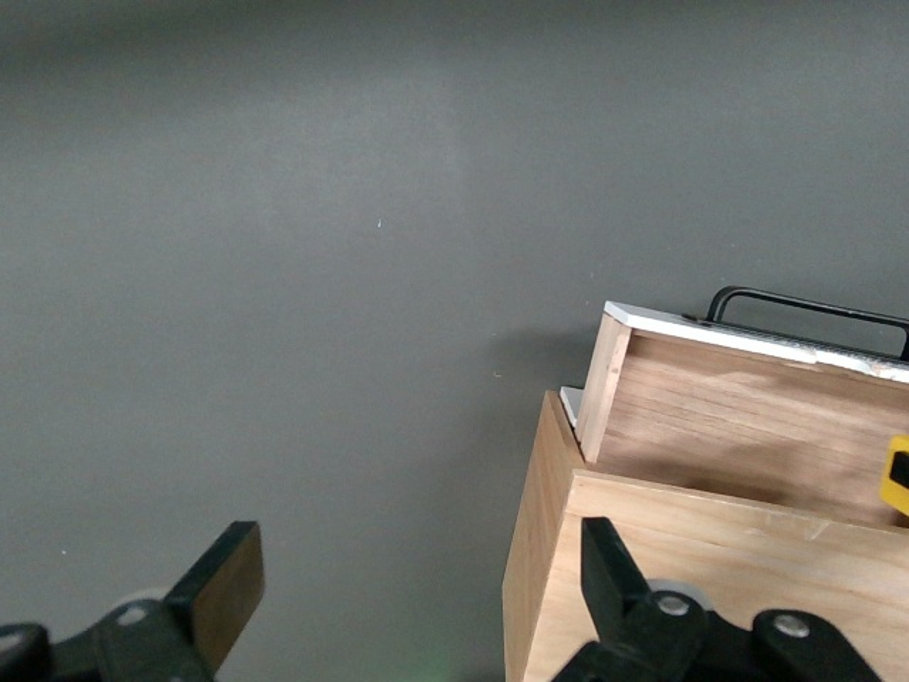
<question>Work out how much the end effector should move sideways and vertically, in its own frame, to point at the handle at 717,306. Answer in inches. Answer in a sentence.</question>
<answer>The sideways and vertical offset from the gripper's axis to the handle at 717,306 is 9.7 inches to the right and 2.7 inches up.</answer>
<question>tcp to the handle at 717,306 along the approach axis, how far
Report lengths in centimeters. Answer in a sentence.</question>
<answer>Only counting the approach direction, the handle at 717,306 is forward of the fingertip plane by 34.4 centimeters.</answer>
